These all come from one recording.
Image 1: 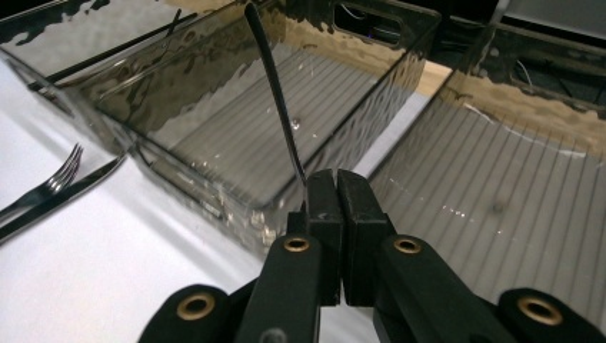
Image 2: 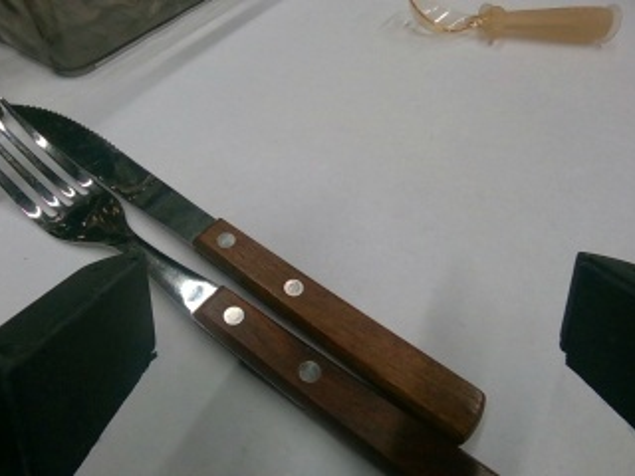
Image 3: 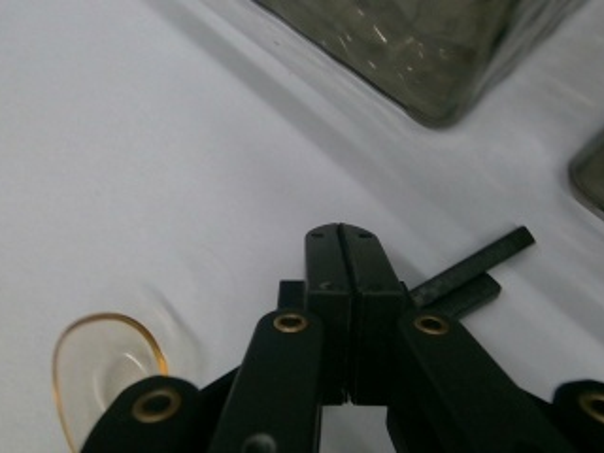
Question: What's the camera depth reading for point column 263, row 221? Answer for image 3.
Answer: Measured from the camera, point column 263, row 221 is 12.3 cm away.

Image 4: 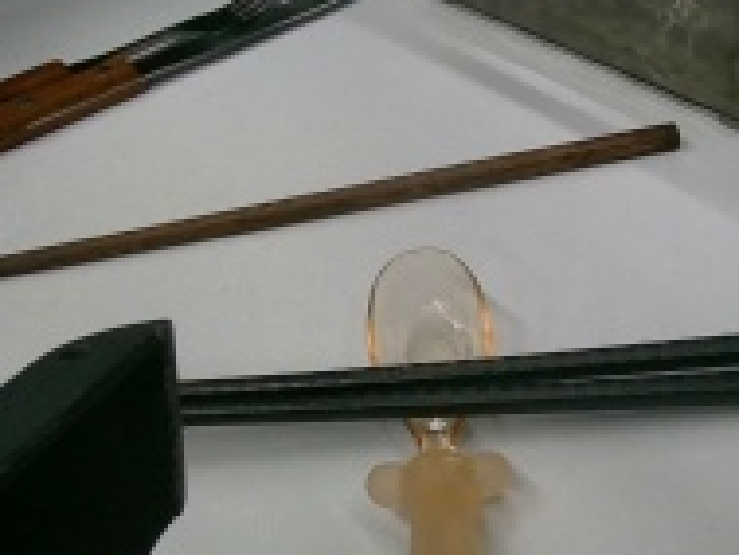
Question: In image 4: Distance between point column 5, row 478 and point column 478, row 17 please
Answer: A straight line from point column 5, row 478 to point column 478, row 17 would be 26.4 cm long.

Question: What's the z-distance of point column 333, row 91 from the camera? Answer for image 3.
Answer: Relative to the camera, point column 333, row 91 sits at a depth of 14.0 cm.

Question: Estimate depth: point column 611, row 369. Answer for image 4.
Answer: Judging by eye, point column 611, row 369 is 17.0 cm from the camera.

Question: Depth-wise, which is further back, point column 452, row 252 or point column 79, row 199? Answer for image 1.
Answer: Comparing point column 79, row 199 and point column 452, row 252, the more distant object is point column 79, row 199.

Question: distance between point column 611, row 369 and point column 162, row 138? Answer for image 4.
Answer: Point column 611, row 369 and point column 162, row 138 sit about 17.4 cm from each other.

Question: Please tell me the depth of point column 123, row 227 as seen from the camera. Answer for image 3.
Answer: Looking through the camera, point column 123, row 227 is about 12.3 cm away.

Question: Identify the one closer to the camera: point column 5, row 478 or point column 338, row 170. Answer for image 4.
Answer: Of the two, point column 5, row 478 and point column 338, row 170, the one nearest the camera is point column 5, row 478.

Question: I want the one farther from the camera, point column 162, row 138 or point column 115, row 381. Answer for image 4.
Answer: Of point column 162, row 138 and point column 115, row 381, the more remote from the camera is point column 162, row 138.

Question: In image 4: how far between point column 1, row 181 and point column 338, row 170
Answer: The Euclidean distance from point column 1, row 181 to point column 338, row 170 measures 11.1 cm.

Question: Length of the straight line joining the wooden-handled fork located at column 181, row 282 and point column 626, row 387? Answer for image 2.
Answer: The real-world distance between the wooden-handled fork located at column 181, row 282 and point column 626, row 387 is approximately 11.2 cm.

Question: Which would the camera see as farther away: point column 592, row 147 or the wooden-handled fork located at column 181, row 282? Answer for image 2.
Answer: Of point column 592, row 147 and the wooden-handled fork located at column 181, row 282, the one farther from the camera is point column 592, row 147.

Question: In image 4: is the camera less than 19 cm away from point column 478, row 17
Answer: no

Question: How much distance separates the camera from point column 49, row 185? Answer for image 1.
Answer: The camera's distance to point column 49, row 185 comes out to 26.0 cm.

